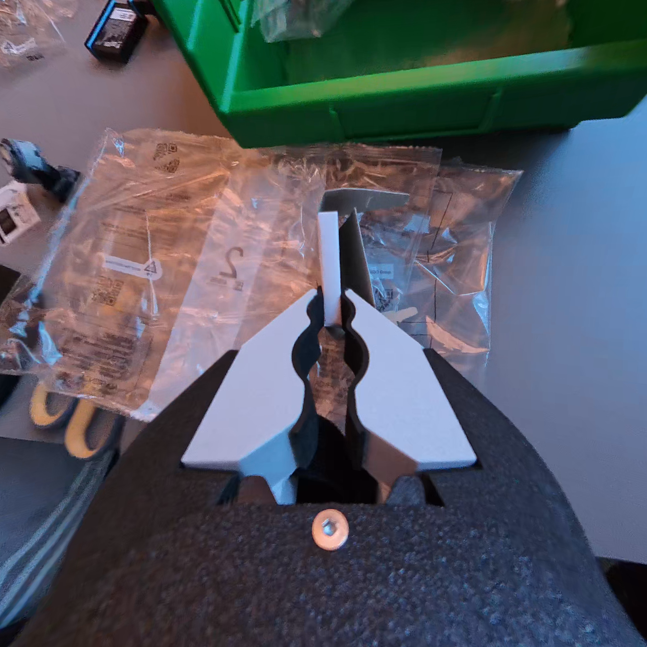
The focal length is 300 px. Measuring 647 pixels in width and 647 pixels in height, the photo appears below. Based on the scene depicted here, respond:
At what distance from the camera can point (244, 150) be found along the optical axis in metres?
0.19

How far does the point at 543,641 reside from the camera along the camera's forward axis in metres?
0.04

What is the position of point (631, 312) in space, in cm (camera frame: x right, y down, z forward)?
(15.3, -0.5, 14.1)

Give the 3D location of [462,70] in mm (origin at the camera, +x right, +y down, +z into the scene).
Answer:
(63, -114, 132)

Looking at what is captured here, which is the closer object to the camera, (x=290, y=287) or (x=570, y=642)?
(x=570, y=642)

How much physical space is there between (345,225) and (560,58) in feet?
0.37

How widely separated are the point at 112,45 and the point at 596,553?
19.91 inches

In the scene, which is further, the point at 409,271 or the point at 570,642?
the point at 409,271

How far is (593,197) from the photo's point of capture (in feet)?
0.51

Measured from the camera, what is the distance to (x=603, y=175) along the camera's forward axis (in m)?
0.16

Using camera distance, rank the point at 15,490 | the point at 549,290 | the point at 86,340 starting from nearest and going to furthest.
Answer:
1. the point at 549,290
2. the point at 86,340
3. the point at 15,490

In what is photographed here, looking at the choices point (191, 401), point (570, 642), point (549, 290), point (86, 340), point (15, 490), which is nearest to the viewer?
point (570, 642)

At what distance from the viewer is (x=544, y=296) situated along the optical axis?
15.2 centimetres

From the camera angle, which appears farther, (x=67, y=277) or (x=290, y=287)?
(x=67, y=277)

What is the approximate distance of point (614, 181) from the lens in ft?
0.50

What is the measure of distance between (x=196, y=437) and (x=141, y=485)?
0.51 inches

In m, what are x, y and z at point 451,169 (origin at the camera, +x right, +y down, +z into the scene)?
(0.077, -0.092, 0.174)

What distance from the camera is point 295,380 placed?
85 millimetres

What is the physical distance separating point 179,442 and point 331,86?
0.17m

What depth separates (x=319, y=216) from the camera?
4.70 inches

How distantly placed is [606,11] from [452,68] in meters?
0.09

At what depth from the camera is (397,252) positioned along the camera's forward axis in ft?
0.54

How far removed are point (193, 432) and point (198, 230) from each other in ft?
0.52
